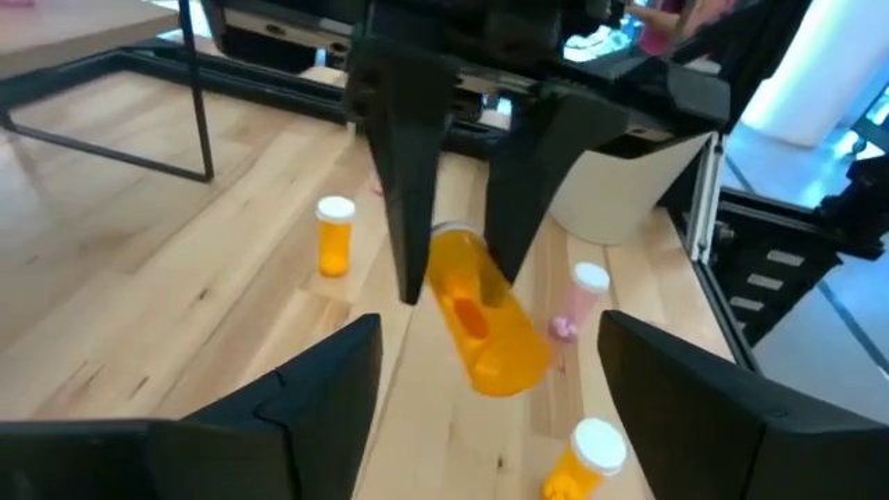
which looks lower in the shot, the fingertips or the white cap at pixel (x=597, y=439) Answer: The white cap at pixel (x=597, y=439) is lower in the shot.
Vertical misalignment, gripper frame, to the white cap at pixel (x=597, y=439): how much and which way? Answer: 4.2 inches down relative to the gripper axis.
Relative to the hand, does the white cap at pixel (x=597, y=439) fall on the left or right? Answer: The white cap at pixel (x=597, y=439)? right.
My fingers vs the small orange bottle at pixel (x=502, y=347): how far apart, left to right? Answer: Something like 0.2 inches right.
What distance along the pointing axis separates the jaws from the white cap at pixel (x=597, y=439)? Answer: Still 3.2 inches.
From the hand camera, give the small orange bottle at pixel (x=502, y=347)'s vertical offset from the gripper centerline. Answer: 0.5 inches down relative to the gripper axis.
